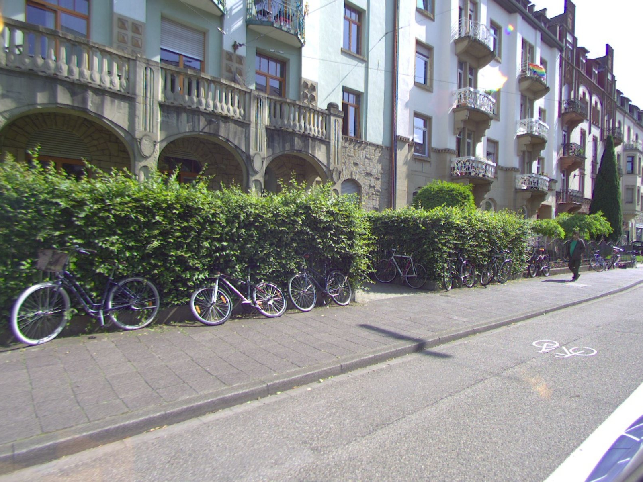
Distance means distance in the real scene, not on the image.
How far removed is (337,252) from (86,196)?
449cm

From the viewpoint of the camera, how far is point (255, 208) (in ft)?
22.7

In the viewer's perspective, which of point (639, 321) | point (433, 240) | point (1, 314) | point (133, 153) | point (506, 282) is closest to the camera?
point (1, 314)

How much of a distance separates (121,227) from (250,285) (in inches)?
85.9

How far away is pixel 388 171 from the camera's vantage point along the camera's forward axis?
59.7ft

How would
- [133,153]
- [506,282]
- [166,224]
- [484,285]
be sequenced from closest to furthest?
[166,224] → [133,153] → [484,285] → [506,282]

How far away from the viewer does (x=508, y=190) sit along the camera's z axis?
26112mm

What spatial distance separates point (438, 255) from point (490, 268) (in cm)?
258

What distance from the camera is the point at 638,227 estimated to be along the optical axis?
159 feet

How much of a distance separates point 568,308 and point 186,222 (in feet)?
27.2

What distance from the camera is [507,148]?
26.0 metres

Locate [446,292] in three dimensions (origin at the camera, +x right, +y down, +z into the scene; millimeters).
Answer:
(3127, 1248, 10082)

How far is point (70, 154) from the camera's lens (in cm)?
989

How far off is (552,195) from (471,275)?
76.9 feet

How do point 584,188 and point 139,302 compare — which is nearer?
point 139,302

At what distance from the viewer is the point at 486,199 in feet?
80.0

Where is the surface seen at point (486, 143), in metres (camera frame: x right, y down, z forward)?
(9.93, -5.66, 24.21)

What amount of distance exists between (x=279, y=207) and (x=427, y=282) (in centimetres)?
525

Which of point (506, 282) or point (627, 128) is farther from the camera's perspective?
point (627, 128)

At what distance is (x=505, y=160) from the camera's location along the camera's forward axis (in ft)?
85.0

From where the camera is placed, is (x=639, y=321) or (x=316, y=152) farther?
(x=316, y=152)

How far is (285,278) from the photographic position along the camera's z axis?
7.52 metres

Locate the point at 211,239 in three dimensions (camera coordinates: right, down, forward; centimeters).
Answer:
(-176, -2, 635)
